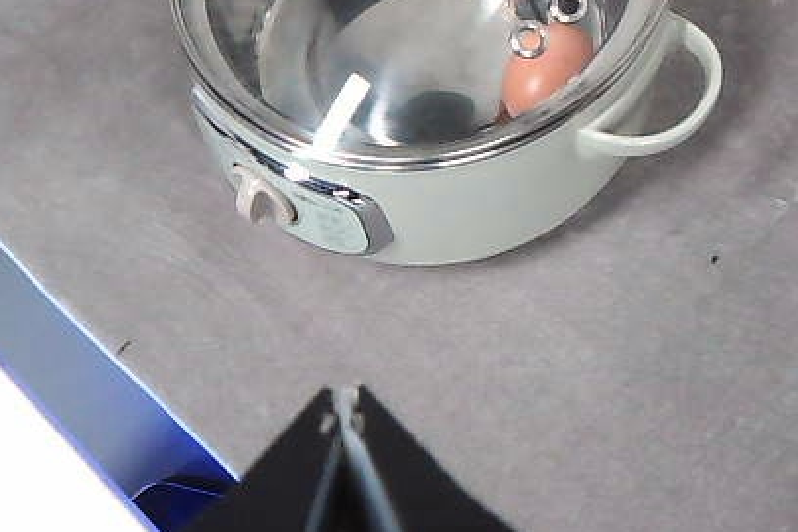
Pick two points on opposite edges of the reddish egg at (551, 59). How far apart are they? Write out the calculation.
Real span ≈ 5.4 cm
Opposite edges: (505, 100), (583, 31)
Span in the image = √((583 − 505)² + (100 − 31)²) = 104 px
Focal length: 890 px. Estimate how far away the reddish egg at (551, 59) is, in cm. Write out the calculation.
Distance = focal length × real span / span in the image = 890 × 5.4 / 104 = 46.2 cm
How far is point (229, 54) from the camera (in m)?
0.444
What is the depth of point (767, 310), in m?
0.462
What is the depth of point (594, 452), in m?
0.450
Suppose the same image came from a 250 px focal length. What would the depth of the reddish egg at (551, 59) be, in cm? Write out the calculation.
Distance = focal length × real span / span in the image = 250 × 5.4 / 104 = 13.0 cm
